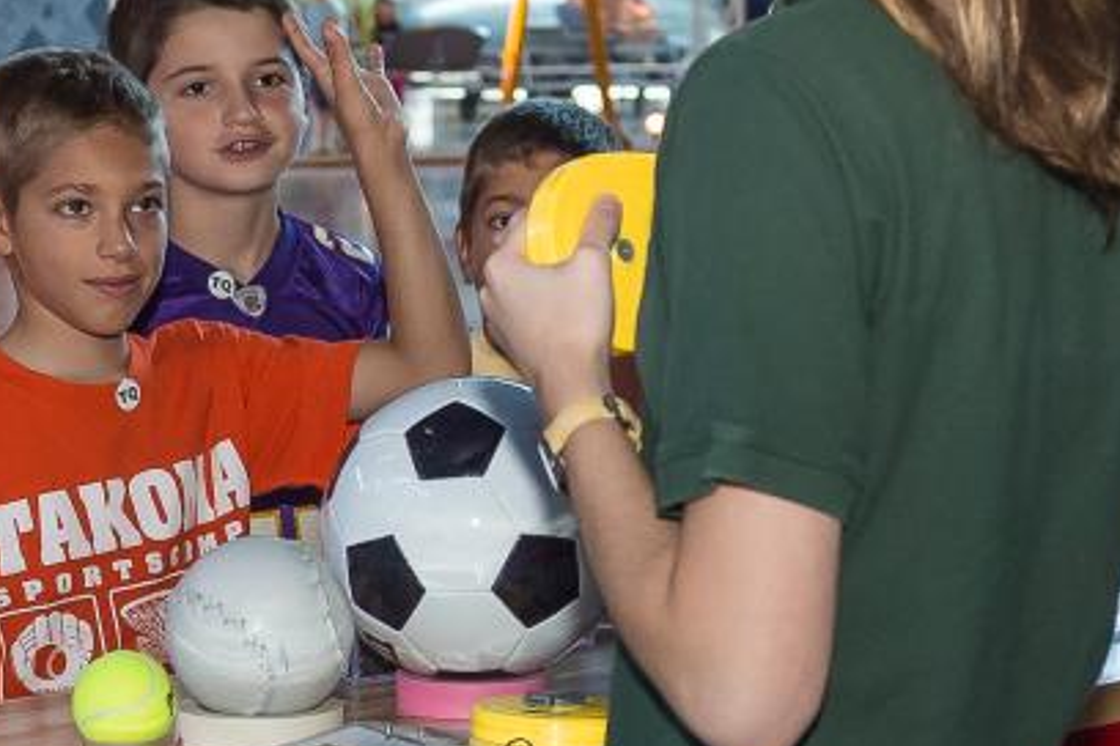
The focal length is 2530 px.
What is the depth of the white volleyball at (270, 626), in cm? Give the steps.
Edges: (161, 629), (354, 629)
Actual span ≈ 16.9 cm
Span in the image = 354 − 161 = 193 px
Depth = focal length × actual span / span in the image = 2530 × 16.9 / 193 = 221.5 cm
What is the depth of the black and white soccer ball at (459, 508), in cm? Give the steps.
Edges: (469, 376), (467, 677)
Actual span ≈ 27.6 cm
Span in the image = √((469 − 467)² + (677 − 376)²) = 301 px
Depth = focal length × actual span / span in the image = 2530 × 27.6 / 301 = 232.0 cm
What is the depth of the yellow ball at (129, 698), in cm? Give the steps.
Edges: (70, 698), (174, 698)
Actual span ≈ 8.8 cm
Span in the image = 174 − 70 = 104 px
Depth = focal length × actual span / span in the image = 2530 × 8.8 / 104 = 214.1 cm
